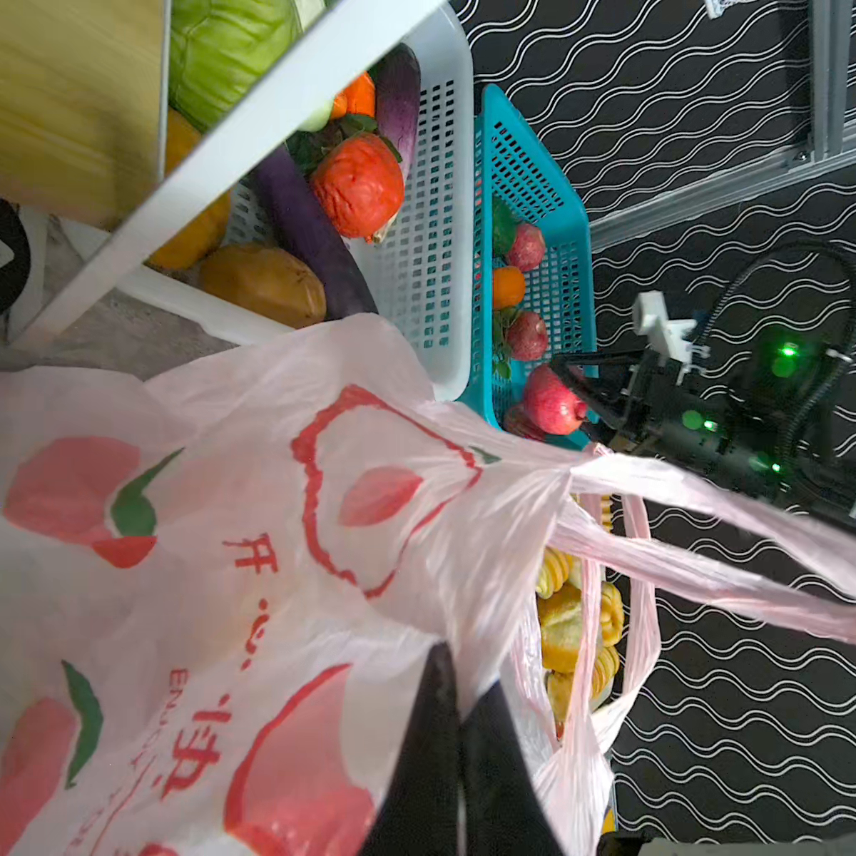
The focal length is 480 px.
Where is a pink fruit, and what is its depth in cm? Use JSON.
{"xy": [556, 408], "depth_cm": 55.2}
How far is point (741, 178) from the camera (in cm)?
71.0
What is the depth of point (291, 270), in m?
0.298
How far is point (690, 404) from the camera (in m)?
0.388
